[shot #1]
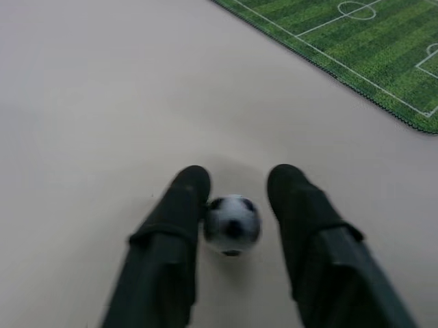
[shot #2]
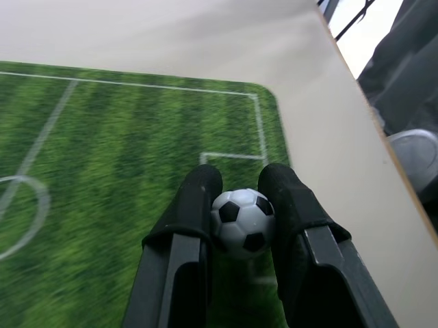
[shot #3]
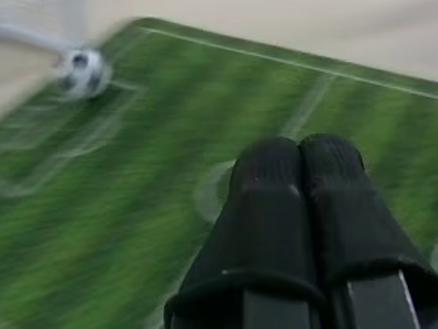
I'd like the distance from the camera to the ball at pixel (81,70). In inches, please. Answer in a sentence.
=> The ball at pixel (81,70) sits 11.1 in from the camera.
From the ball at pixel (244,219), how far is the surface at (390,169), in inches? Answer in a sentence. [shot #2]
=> Taking depth into account, the ball at pixel (244,219) and the surface at (390,169) are 4.0 in apart.
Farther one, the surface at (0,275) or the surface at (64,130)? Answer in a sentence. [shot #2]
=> Comparing the surface at (0,275) with the surface at (64,130), the object at greater depth is the surface at (64,130).
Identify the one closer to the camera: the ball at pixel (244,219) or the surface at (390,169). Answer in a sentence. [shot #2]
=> Between the surface at (390,169) and the ball at pixel (244,219), the nearer to the camera turns out to be the ball at pixel (244,219).
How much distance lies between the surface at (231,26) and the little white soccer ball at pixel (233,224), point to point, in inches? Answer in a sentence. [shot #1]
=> Going straight from the surface at (231,26) to the little white soccer ball at pixel (233,224) covers 7.0 in.
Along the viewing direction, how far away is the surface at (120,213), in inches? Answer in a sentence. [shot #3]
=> The surface at (120,213) sits 8.7 in from the camera.
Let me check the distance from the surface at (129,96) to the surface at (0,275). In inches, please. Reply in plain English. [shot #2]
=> Straight-line distance, the surface at (129,96) to the surface at (0,275): 4.1 in.
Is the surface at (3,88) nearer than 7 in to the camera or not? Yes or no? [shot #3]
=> No
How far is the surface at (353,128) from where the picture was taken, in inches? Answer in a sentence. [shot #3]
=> The surface at (353,128) lies at roughly 9.7 in from the camera.
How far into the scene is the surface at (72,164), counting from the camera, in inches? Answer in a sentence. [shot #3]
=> The scene depth at the surface at (72,164) is 9.6 in.
